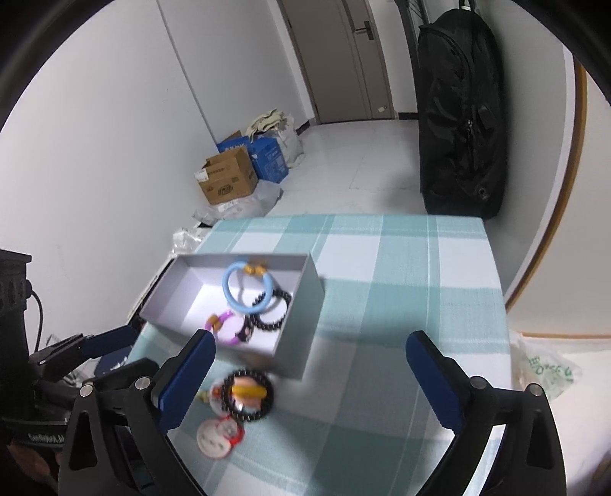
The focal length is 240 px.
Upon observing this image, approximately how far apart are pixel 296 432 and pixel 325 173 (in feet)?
4.578

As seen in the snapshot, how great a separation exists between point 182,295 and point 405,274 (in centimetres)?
27.0

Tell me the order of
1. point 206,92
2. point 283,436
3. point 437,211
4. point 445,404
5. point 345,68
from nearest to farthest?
point 445,404, point 283,436, point 437,211, point 206,92, point 345,68

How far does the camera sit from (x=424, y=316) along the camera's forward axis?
197mm

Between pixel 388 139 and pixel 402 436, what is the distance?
1871mm

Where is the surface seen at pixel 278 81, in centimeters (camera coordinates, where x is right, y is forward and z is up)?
(-29.8, 164.0, 166.1)

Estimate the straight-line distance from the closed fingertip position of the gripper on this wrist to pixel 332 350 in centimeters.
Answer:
8.5

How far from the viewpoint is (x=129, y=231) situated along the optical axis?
0.817m

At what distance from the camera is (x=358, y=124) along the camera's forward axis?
1.987 metres

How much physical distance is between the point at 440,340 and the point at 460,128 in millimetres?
315

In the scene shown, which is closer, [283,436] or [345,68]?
[283,436]

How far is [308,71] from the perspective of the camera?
1791 millimetres

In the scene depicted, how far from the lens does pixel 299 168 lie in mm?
1517

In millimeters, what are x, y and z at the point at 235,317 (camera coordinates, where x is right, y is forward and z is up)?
(-87, 253, -60)

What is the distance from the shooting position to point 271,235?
1.139ft

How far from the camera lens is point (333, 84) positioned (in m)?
1.854

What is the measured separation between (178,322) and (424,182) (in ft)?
1.673

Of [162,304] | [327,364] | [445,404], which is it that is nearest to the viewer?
[445,404]

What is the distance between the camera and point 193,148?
3.474 ft

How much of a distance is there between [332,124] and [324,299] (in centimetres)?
242.0

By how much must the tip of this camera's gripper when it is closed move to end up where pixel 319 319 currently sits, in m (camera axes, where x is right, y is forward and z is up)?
(0.006, 0.100, -0.018)

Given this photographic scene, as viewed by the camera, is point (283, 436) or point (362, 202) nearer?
point (283, 436)

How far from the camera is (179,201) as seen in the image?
1053 mm

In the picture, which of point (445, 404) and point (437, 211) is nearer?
point (445, 404)

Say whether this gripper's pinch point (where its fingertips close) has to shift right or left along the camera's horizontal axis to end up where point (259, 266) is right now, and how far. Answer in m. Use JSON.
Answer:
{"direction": "left", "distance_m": 0.055}

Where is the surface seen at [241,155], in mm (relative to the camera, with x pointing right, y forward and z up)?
(-350, 1054, 544)

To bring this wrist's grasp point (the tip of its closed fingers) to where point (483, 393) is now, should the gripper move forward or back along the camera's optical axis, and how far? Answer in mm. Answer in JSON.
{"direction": "back", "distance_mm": 75}
